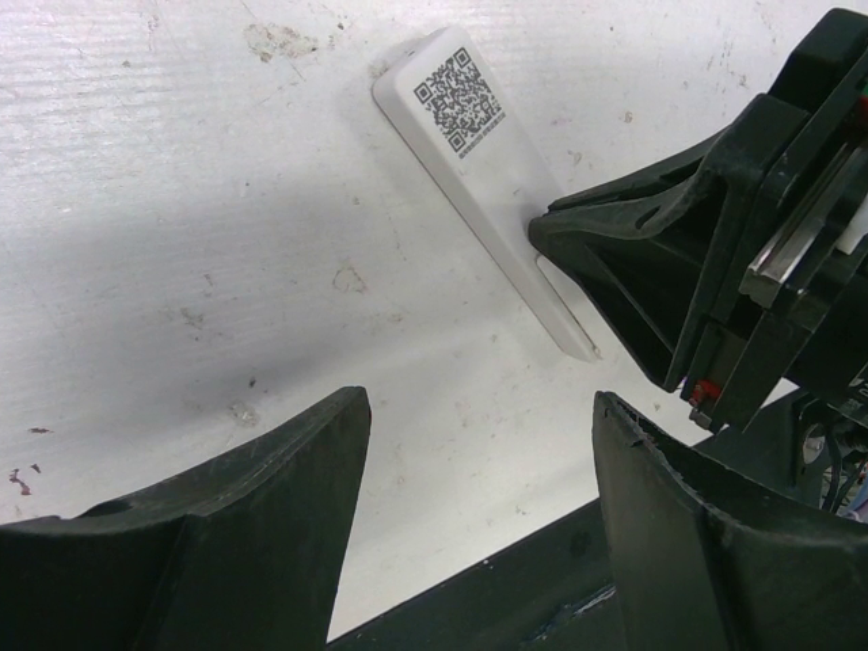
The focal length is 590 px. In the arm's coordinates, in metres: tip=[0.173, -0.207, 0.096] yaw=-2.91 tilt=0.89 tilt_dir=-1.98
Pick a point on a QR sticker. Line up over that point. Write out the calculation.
QR sticker: pixel (453, 94)
Going straight down, the gripper lands at: (349, 337)
Error right in the image ≈ 0.032 m
Error up in the image ≈ 0.086 m
Image right, in the arm's axes = (cos(yaw), sin(yaw)) = (cos(-2.91), sin(-2.91)) = (-0.973, -0.230)
Image up, in the arm's axes = (-sin(yaw), cos(yaw)) = (0.230, -0.973)
Move = error right × image right + error up × image up = 0.032 × (-0.973, -0.230) + 0.086 × (0.230, -0.973) = (-0.011, -0.091) m
New position = tip + move = (0.173, -0.207) + (-0.011, -0.091) = (0.162, -0.298) m
Length of the move = √((-0.011)² + (-0.091)²) = 0.092 m
Lined up to begin with (within 0.02 m)? 0.092 ≥ 0.02, so no
